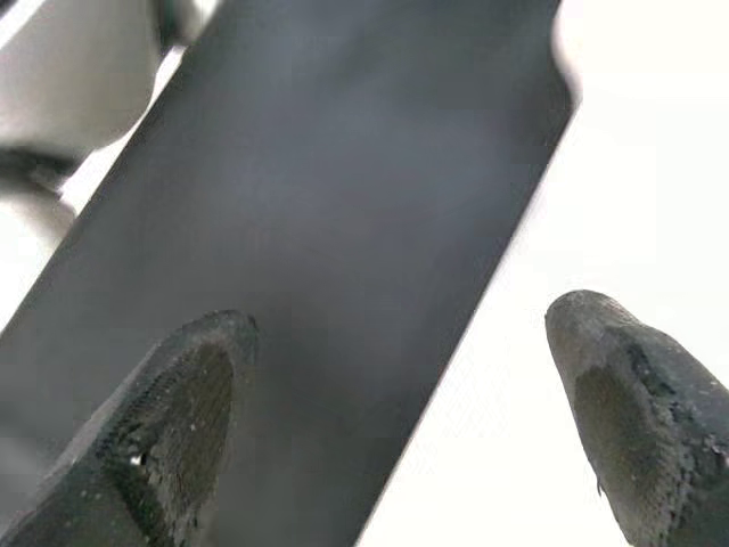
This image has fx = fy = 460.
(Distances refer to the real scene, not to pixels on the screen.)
Measured point to point, pixel (254, 349) and pixel (699, 405) are 8.1cm apart.
Pixel (628, 519) lies at roughly 7.0cm from the camera.
The range offset of pixel (584, 303) beyond pixel (168, 496) is 2.5cm.
As the crow flies, pixel (584, 303) to pixel (168, 496) is 7.8cm.
Straight-line distance, pixel (624, 415) to pixel (628, 519): 1.6cm.
